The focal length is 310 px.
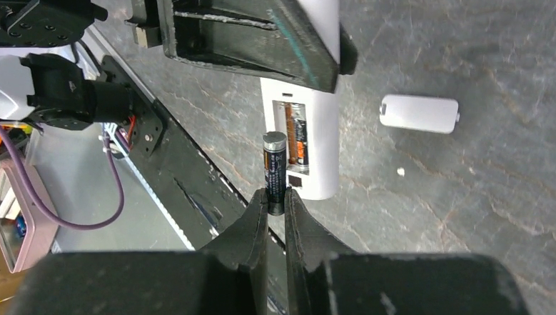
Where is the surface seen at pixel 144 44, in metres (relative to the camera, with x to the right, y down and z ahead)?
(-0.066, -0.056, 0.152)

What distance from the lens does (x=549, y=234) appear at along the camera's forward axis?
22.4 cm

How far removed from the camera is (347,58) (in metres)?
0.156

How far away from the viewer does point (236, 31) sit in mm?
148

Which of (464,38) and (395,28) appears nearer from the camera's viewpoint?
(464,38)

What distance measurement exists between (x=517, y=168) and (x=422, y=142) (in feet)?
0.229

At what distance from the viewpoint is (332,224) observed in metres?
0.320

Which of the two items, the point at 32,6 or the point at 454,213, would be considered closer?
the point at 32,6

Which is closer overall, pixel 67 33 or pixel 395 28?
pixel 67 33

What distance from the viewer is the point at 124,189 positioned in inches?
20.82

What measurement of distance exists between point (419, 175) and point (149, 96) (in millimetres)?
396

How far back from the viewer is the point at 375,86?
0.286 metres

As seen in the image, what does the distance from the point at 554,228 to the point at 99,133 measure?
2.085 ft

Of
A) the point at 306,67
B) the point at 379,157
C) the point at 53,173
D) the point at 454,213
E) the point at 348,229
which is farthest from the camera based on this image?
the point at 53,173

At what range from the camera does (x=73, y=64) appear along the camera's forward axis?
0.406 m

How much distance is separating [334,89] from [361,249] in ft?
0.695

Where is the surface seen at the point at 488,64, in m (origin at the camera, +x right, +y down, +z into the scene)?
(0.164, -0.072, 0.237)

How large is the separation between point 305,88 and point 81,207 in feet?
2.072

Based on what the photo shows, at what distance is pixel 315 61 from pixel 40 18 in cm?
19.8

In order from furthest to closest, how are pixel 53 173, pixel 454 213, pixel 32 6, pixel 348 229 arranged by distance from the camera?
pixel 53 173
pixel 348 229
pixel 454 213
pixel 32 6

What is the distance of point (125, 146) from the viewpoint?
517 mm

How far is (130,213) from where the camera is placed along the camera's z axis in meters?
0.522

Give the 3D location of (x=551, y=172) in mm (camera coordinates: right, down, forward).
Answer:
(199, 11, 221)
